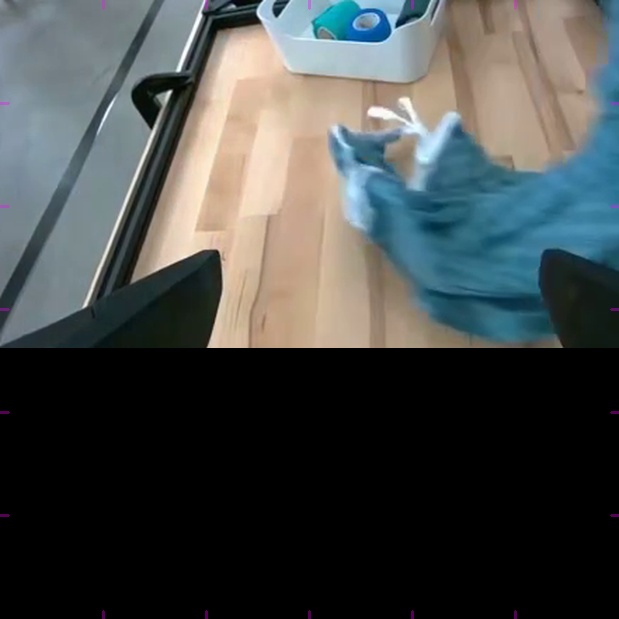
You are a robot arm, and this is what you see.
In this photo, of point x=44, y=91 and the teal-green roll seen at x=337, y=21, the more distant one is point x=44, y=91.
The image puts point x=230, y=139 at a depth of 51 centimeters.
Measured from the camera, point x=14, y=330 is 145 centimeters away.
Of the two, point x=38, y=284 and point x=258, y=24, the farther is point x=38, y=284.
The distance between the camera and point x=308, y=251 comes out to 40 centimeters.
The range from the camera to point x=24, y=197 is 184 centimeters.
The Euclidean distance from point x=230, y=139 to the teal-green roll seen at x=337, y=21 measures 18 centimeters.
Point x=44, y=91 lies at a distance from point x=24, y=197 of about 68 centimeters.
